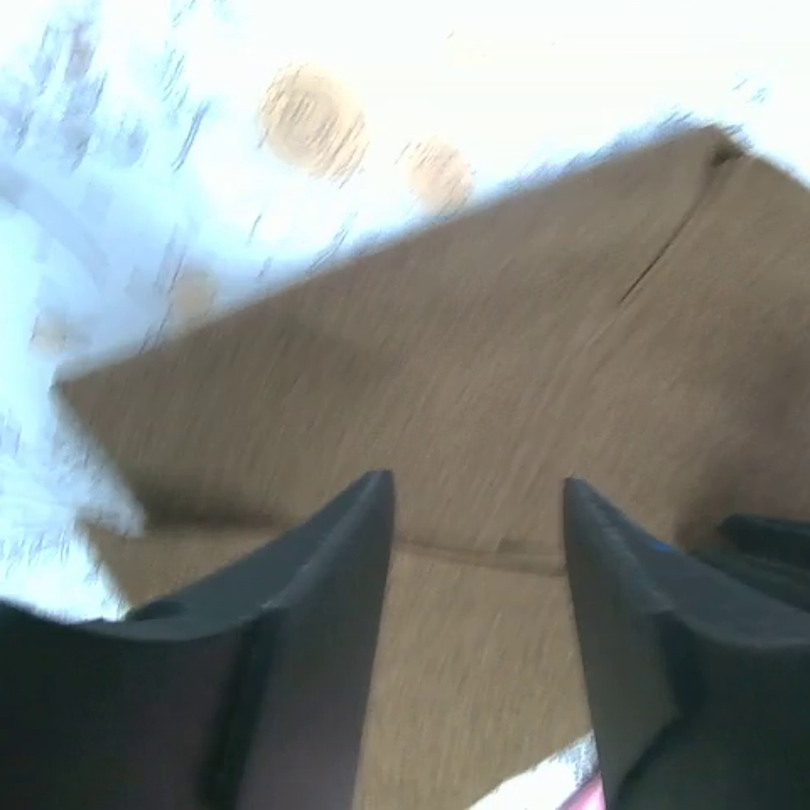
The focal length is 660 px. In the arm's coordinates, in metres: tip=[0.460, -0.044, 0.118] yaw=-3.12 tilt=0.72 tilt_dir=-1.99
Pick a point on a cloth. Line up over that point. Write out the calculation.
Cloth: pixel (665, 324)
Spot straight below the gripper: (388, 406)
Error right in the image ≈ 0.111 m
Error up in the image ≈ 0.025 m
Image right, in the arm's axes = (cos(yaw), sin(yaw)) = (cos(-3.12), sin(-3.12)) = (-1.000, -0.022)
Image up, in the arm's axes = (-sin(yaw), cos(yaw)) = (0.022, -1.000)
Move = error right × image right + error up × image up = 0.111 × (-1.000, -0.022) + 0.025 × (0.022, -1.000) = (-0.110, -0.027) m
Target = tip + move = (0.460, -0.044) + (-0.110, -0.027) = (0.350, -0.071) m
Length of the move = √((-0.110)² + (-0.027)²) = 0.113 m
Lined up before the move (within 0.02 m)? 0.113 ≥ 0.02, so no
